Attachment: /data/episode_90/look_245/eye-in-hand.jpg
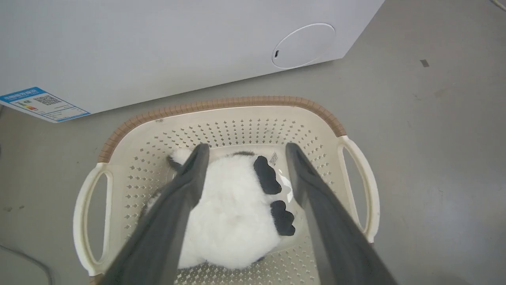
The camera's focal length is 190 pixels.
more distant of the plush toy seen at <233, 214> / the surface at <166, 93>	The surface at <166, 93>.
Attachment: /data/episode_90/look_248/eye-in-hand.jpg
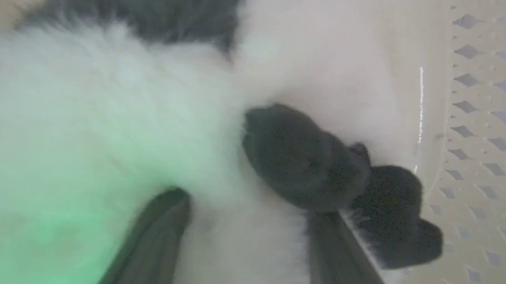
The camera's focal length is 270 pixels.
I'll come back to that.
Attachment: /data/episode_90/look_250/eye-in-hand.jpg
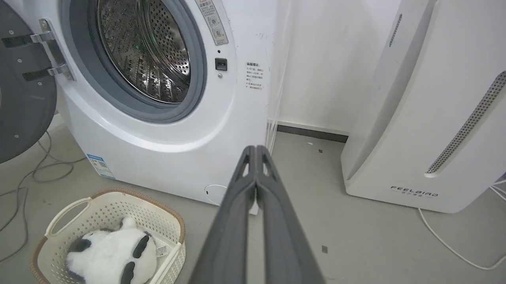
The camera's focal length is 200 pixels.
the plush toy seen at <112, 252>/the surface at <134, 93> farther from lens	The surface at <134, 93>.
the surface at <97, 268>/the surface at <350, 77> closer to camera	The surface at <97, 268>.
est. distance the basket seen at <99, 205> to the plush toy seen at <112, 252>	6.5 inches.
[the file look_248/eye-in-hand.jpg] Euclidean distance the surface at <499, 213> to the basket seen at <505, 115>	1.6 inches.
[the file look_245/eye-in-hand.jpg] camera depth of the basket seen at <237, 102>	9.7 inches.
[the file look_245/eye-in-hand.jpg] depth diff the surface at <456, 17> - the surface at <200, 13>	10.4 inches.
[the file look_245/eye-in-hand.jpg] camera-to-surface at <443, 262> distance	12.8 inches.
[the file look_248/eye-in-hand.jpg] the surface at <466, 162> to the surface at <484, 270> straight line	1.9 inches.
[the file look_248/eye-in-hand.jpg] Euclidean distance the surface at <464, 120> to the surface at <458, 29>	1.6 inches.
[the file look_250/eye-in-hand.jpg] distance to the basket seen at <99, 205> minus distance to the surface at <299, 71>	-12.2 inches.
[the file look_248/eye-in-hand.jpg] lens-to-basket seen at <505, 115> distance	4.1 inches.
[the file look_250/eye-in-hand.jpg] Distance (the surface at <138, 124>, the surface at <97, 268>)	13.4 inches.
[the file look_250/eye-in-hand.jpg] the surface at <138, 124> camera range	20.6 inches.
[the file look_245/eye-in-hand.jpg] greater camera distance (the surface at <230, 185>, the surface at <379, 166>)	The surface at <379, 166>.
